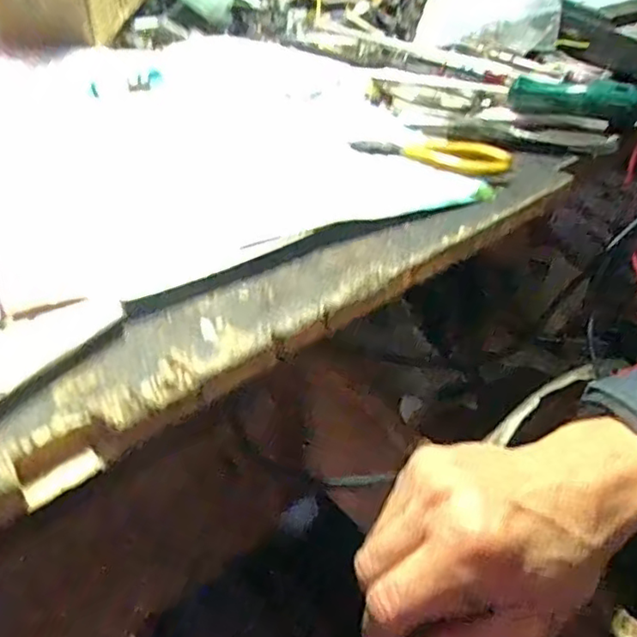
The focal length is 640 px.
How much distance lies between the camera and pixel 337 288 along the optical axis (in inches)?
12.67

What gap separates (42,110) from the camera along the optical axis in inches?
18.59

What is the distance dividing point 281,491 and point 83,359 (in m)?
0.416

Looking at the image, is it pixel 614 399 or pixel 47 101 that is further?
pixel 47 101

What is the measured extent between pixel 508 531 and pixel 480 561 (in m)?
0.018

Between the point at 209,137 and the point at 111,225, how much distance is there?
0.346ft

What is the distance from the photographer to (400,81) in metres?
0.524

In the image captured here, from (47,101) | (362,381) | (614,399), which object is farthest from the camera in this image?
(362,381)

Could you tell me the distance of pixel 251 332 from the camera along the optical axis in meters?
0.293

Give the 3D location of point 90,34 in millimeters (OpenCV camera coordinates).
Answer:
(-192, -239, 542)

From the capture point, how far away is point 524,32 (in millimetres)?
567

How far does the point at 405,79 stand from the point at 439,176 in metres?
0.150

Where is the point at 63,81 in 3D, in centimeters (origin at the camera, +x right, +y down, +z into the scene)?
(-19.2, -17.8, 48.4)

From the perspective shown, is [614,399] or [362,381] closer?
[614,399]

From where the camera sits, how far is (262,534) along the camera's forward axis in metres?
0.666

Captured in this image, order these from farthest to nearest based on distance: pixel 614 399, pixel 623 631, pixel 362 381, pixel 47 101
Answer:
pixel 362 381 > pixel 47 101 > pixel 614 399 > pixel 623 631

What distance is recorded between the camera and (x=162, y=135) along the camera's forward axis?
0.509 meters

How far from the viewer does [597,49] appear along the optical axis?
0.553 m

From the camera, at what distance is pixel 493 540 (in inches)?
10.14

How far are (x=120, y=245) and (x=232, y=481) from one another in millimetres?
279

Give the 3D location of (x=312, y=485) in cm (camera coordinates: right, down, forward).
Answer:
(-0.6, 16.9, 65.1)

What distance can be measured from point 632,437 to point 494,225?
0.452 feet

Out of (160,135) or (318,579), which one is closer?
(160,135)
